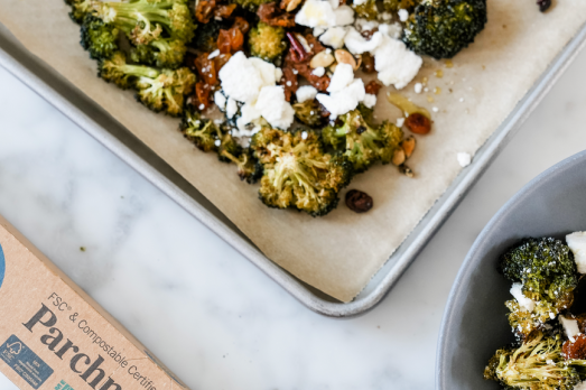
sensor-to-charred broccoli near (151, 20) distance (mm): 428
